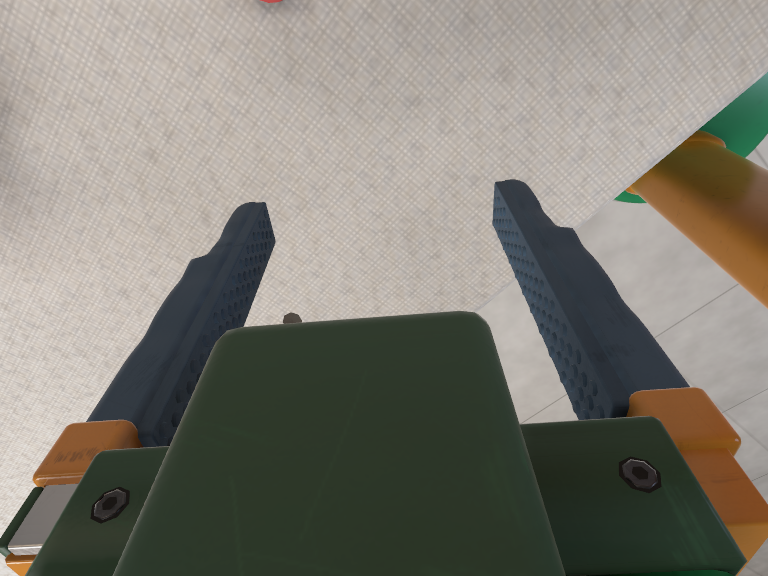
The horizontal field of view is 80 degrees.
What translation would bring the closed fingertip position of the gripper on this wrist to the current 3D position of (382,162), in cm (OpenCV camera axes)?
(0.0, -3.5, 6.0)

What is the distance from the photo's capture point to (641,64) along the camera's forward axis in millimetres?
202

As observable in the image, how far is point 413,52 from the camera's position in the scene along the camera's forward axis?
19.8cm

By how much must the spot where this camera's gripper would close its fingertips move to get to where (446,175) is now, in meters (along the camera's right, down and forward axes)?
(0.033, -0.029, 0.064)

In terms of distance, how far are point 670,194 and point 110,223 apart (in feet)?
2.201

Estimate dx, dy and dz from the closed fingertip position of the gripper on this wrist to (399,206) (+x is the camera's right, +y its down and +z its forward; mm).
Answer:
(9, -15, 74)

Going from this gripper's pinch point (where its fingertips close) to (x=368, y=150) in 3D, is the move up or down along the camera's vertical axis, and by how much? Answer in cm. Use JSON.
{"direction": "up", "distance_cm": 4.0}

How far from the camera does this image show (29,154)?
223 millimetres

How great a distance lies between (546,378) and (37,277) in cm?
130.5

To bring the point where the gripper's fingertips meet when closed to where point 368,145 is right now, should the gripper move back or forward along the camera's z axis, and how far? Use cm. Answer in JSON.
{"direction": "forward", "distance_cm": 5.5}

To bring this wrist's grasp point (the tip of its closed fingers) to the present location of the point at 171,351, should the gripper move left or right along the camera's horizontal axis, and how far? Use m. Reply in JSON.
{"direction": "left", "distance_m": 0.045}

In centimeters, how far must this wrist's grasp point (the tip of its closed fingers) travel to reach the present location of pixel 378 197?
7.4

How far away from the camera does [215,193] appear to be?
235 mm

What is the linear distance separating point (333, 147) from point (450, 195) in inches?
2.53

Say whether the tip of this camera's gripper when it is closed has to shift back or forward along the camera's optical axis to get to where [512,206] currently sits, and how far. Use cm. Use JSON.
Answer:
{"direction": "back", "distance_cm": 2.4}

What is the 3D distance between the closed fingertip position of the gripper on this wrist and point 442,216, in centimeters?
8.5

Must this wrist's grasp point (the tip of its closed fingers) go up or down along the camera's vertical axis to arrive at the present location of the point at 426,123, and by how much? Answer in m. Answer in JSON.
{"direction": "up", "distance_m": 0.050}

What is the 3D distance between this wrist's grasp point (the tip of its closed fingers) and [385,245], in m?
0.088

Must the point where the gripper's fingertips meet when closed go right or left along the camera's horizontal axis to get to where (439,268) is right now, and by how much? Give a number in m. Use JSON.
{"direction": "right", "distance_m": 0.033}

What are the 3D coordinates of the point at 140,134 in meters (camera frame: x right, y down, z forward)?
(-0.116, -0.073, 0.218)
